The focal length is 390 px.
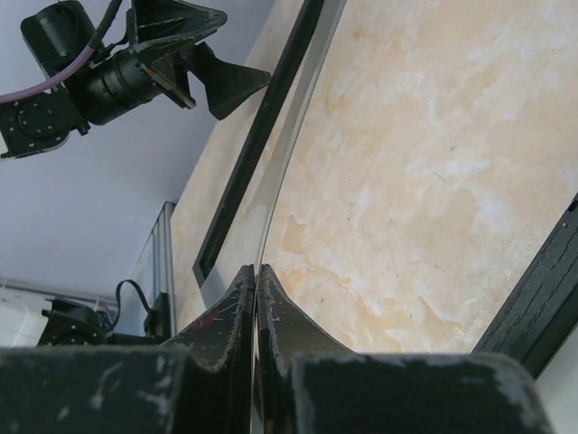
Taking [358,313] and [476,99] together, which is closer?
[476,99]

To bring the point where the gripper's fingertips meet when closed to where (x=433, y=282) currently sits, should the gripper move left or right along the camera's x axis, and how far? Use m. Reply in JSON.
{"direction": "right", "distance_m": 0.083}

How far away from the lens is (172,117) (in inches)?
24.36

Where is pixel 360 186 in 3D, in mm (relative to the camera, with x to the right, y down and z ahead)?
(47, -20, 260)

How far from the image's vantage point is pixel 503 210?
0.175 meters

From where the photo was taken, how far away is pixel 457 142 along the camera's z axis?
0.206 m

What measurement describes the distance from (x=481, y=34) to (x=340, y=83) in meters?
0.121

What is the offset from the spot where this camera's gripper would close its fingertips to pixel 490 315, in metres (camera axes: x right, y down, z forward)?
(0.096, 0.020, 0.018)

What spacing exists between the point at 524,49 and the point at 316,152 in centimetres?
16.0

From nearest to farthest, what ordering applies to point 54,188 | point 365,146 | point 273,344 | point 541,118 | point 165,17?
point 273,344 → point 541,118 → point 365,146 → point 165,17 → point 54,188

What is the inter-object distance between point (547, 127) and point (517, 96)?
24 millimetres

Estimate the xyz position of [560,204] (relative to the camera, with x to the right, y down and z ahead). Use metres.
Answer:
(0.105, -0.005, 0.156)

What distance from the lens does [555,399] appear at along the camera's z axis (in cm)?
13.9

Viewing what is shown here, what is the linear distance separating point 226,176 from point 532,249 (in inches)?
14.56

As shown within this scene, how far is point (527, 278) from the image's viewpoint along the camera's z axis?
0.478ft

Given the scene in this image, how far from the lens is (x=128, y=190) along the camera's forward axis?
0.675 meters

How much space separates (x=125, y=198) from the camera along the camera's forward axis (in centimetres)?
68.3

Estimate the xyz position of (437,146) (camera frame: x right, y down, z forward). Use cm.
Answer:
(8.0, -3.8, 21.5)

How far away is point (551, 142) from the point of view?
166mm

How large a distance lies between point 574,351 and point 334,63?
10.56 inches

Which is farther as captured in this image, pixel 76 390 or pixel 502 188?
pixel 502 188

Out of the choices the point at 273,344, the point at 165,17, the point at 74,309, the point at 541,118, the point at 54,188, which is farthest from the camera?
the point at 54,188

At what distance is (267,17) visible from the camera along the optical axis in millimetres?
509

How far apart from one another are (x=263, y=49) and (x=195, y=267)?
0.934ft

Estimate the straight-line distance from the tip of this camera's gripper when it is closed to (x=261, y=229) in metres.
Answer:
0.217

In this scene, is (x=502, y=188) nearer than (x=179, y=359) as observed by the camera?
No

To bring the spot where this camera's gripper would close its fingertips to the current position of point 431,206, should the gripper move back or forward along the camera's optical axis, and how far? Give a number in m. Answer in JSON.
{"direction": "forward", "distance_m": 0.060}
